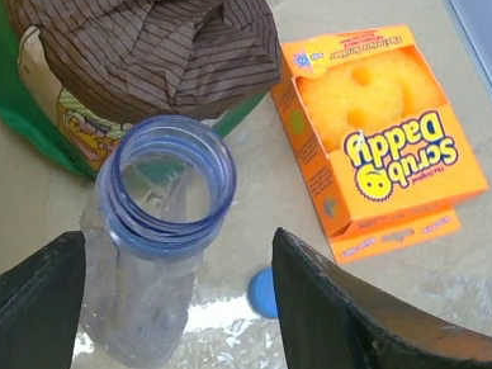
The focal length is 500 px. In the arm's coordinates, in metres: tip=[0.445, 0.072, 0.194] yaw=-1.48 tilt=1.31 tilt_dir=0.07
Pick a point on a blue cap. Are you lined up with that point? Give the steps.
Blue cap: pixel (260, 289)
Where the gripper would land, going straight down: (176, 242)
Gap right in the image: about 0.066 m
Gap up in the image: about 0.023 m (as if seen from straight overhead; perspective puts the point's pixel below the landing spot)
Image right, in the arm's axes = (cos(yaw), sin(yaw)) = (cos(-1.48), sin(-1.48)) = (0.091, -0.996)
Image up, in the arm's axes = (-sin(yaw), cos(yaw)) = (0.996, 0.091)
Move = gap right * image right + gap up * image up = 0.066 * (0.091, -0.996) + 0.023 * (0.996, 0.091) = (0.029, -0.064) m
New position = tip + move = (0.445, 0.072) + (0.029, -0.064) = (0.474, 0.008) m
Distance to move = sqrt(0.029^2 + (-0.064)^2) = 0.070 m
Lined up (within 0.02 m)? 0.070 >= 0.02, so no
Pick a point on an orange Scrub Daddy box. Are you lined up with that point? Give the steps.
Orange Scrub Daddy box: pixel (383, 155)
Where the gripper would land, going straight down: (176, 242)
Gap right in the image: about 0.145 m
Gap up in the image: about 0.105 m
Image right, in the arm's axes = (cos(yaw), sin(yaw)) = (cos(-1.48), sin(-1.48)) = (0.091, -0.996)
Image up, in the arm's axes = (-sin(yaw), cos(yaw)) = (0.996, 0.091)
Move = gap right * image right + gap up * image up = 0.145 * (0.091, -0.996) + 0.105 * (0.996, 0.091) = (0.118, -0.135) m
New position = tip + move = (0.445, 0.072) + (0.118, -0.135) = (0.563, -0.063) m
Distance to move = sqrt(0.118^2 + (-0.135)^2) = 0.179 m
Lined up (within 0.02 m)? 0.179 >= 0.02, so no
